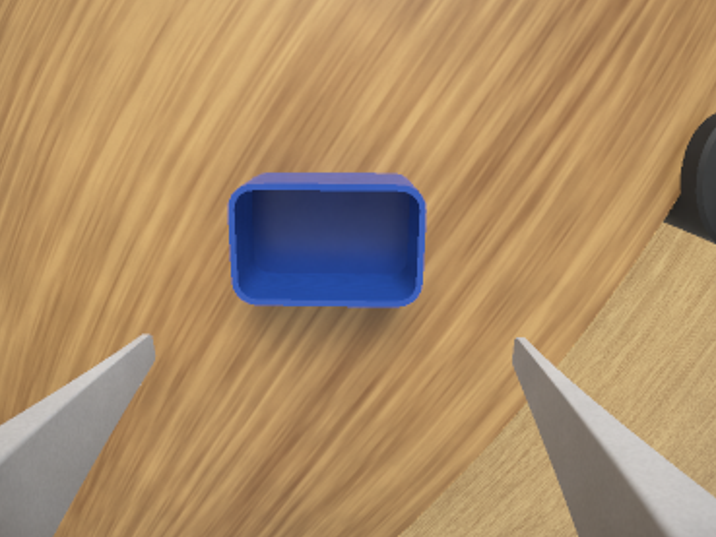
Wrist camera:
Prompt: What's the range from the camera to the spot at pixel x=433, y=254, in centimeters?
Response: 27.6

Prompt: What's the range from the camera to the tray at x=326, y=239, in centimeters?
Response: 27.0

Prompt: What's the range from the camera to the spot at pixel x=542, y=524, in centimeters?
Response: 119.3

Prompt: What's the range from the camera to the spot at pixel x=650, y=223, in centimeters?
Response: 27.1

